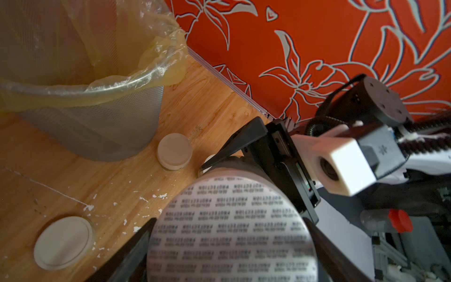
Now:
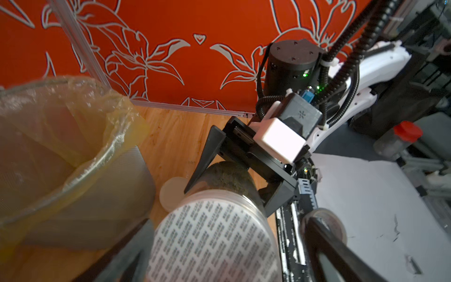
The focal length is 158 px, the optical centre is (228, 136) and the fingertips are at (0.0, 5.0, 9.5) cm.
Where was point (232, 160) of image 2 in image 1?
[255, 161]
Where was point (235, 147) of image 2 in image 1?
[265, 150]
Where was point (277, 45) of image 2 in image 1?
[370, 80]
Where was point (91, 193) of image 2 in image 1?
[106, 106]
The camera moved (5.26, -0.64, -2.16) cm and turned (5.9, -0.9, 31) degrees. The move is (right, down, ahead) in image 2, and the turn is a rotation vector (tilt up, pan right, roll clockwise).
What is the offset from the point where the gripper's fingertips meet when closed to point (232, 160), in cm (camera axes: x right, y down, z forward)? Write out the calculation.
Match in image 1: (255, 161)
Lens distortion: small
Corrected for the turn = (255, 161) rotated by (-5.9, 0.9, -31) degrees = (271, 159)
Parallax in x = 271 - 232 = 39 px
Pixels from centre = 271 - 228 = 43 px
Depth = (focal length * move right - pixels from centre * move ahead) / parallax = (158 * 5.26 - 43 * (-2.16)) / 39 = (831.08 - (-92.88)) / 39 = 923.96 / 39 = 23.7 cm
Right of the camera: about 0.7 cm
Down from the camera: about 3.3 cm
From the fingertips = (right, down, depth) - fingertips = (0.7, 3.3, 23.7) - (0.0, 5.0, 9.5) = (0.7, -1.7, 14.2) cm
If I closed now, would that point be between the fingertips? no
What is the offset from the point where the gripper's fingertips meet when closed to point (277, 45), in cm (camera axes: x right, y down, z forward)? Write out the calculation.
Match in image 1: (370, 80)
Lens distortion: small
Corrected for the turn = (370, 80) rotated by (-5.9, 0.9, -31) degrees = (324, 34)
Parallax in x = 324 - 277 = 47 px
Pixels from centre = 324 - 228 = 96 px
Depth = (focal length * move right - pixels from centre * move ahead) / parallax = (158 * 5.26 - 96 * (-2.16)) / 47 = (831.08 - (-207.36)) / 47 = 1038.44 / 47 = 22.1 cm
Right of the camera: about 6.8 cm
Down from the camera: about -11.9 cm
From the fingertips = (right, down, depth) - fingertips = (6.8, -11.9, 22.1) - (0.0, 5.0, 9.5) = (6.8, -16.9, 12.6) cm
If I closed now, would that point be between the fingertips? no
